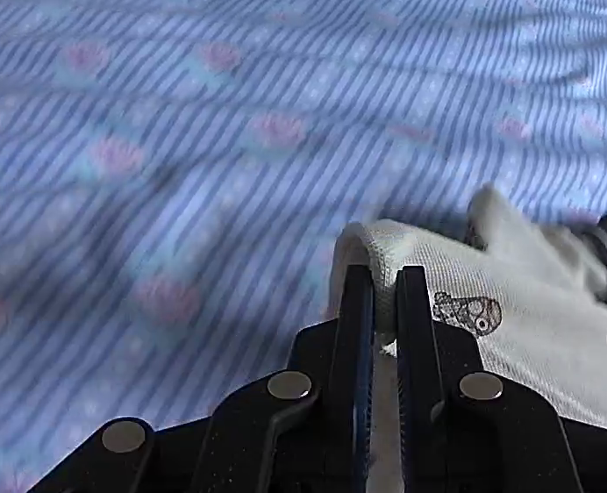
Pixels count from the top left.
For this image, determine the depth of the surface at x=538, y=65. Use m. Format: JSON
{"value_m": 0.34}
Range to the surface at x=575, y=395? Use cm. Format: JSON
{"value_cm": 14}
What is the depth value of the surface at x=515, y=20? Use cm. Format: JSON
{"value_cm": 38}
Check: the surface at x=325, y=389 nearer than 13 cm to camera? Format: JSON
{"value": true}
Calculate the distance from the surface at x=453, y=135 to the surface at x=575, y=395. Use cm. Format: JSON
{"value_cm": 15}
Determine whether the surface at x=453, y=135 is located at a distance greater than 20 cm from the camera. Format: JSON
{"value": true}
